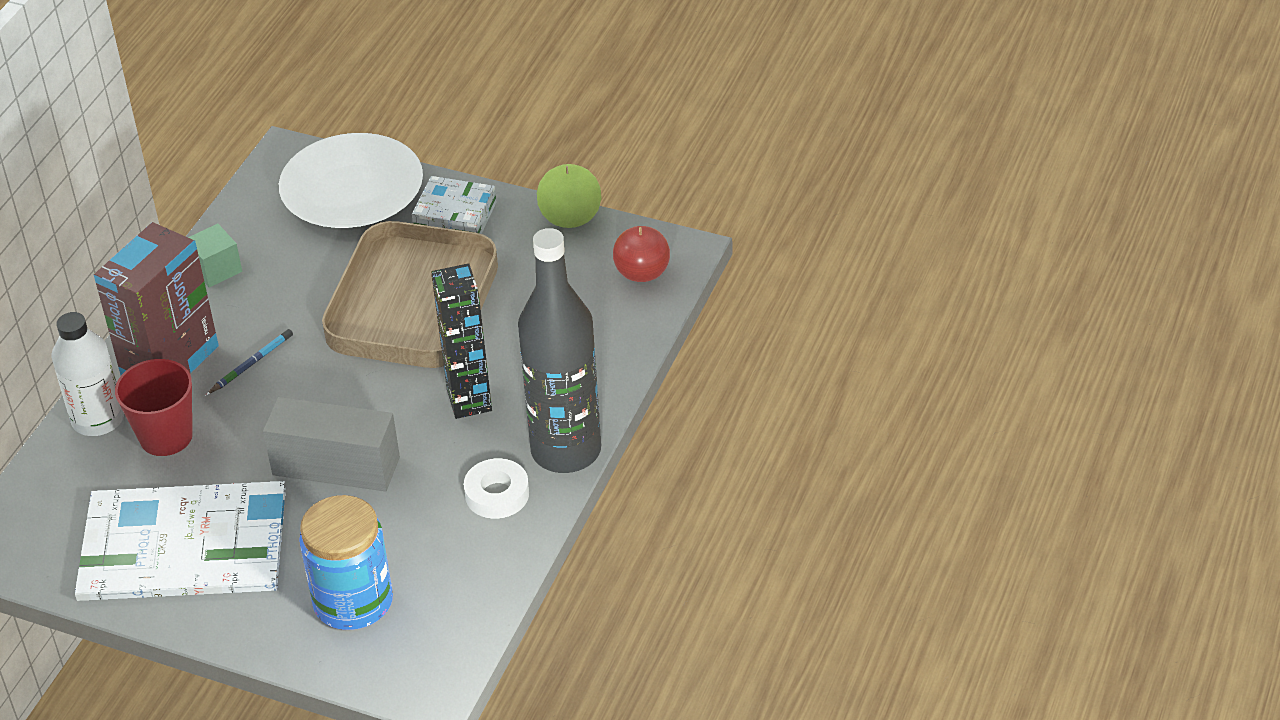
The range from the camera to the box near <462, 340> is 2.55 m.
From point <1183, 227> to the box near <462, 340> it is 1.65 m.
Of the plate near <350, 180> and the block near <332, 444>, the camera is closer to the block.
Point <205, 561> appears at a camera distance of 2.49 m.
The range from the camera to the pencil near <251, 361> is 2.69 m.
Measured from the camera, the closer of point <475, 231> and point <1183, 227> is point <475, 231>.
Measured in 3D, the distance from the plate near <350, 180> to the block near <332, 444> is 0.49 m.
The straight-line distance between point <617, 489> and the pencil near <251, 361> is 0.89 m.
